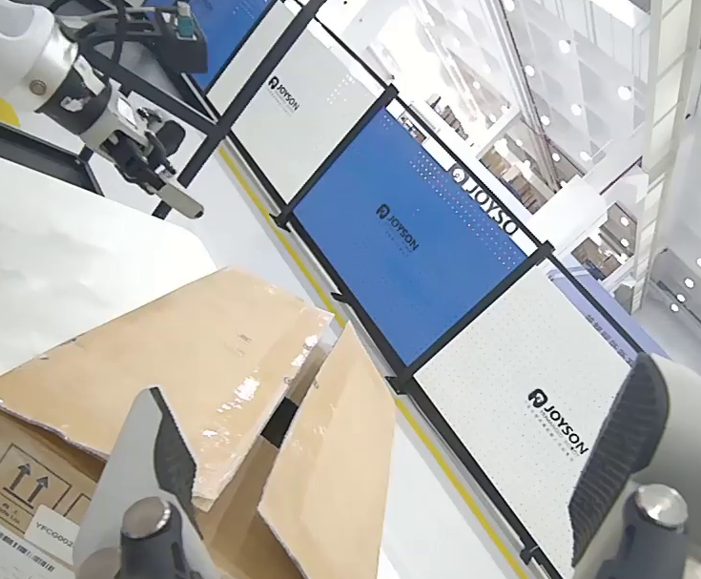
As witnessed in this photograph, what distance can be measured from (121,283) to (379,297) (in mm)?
2319

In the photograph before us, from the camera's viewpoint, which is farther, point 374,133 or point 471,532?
point 374,133

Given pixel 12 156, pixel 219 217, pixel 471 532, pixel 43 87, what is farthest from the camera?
pixel 219 217

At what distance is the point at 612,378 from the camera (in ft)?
6.862

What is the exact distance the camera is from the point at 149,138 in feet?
1.558

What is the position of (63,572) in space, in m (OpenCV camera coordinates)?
(-0.155, 0.153, 0.249)

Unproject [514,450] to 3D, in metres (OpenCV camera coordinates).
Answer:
(0.836, 0.874, 2.276)

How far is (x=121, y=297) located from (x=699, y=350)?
26.654ft

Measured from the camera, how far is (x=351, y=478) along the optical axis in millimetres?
346

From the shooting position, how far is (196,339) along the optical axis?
1.144 ft

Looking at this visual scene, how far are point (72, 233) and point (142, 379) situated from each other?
1.472 ft

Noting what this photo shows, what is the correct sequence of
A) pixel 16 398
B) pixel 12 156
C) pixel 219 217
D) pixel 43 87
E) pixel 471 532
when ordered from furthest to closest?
pixel 219 217 → pixel 471 532 → pixel 12 156 → pixel 43 87 → pixel 16 398

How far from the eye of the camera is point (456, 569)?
1.678 metres

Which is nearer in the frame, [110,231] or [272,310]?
[272,310]

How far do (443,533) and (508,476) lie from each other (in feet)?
2.056

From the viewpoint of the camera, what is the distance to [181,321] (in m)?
0.358

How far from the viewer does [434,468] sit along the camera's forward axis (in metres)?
2.159

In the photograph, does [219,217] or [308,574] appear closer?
[308,574]

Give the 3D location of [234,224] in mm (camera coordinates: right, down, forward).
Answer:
(-635, -307, 2642)

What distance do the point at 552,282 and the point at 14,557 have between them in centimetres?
242.8

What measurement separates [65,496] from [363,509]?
190 millimetres

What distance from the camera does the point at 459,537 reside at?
6.115ft

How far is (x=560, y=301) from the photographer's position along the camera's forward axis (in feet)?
7.553
